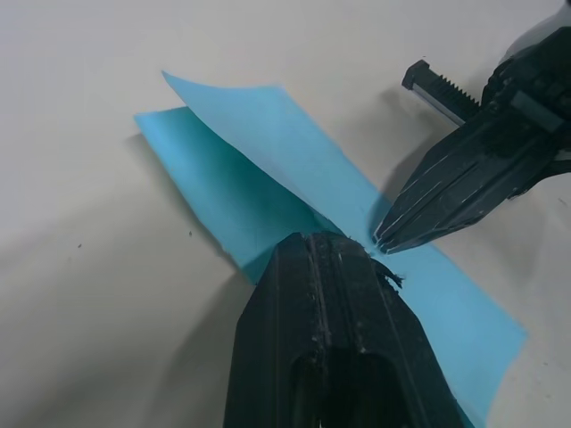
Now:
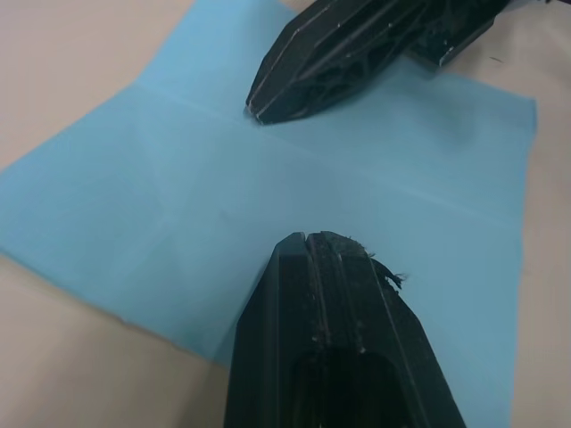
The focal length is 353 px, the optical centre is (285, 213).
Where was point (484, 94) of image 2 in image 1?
[531, 220]
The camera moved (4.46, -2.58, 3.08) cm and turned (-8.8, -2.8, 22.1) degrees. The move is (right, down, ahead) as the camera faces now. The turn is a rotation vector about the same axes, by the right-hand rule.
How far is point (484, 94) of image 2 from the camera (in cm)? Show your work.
Match in image 1: (531, 220)
Lens distortion: small
Without the rotation = (531, 220) rotated by (8.8, 2.8, -22.1) degrees = (538, 63)
Shift in x = 538 - 484 = 54 px
Pixels from centre = 538 - 285 = 253 px
Depth = (focal length * move right - pixels from centre * move ahead) / shift = (353 * 4.46 - 253 * 3.08) / 54 = (1574.38 - 779.24) / 54 = 795.14 / 54 = 14.7 cm
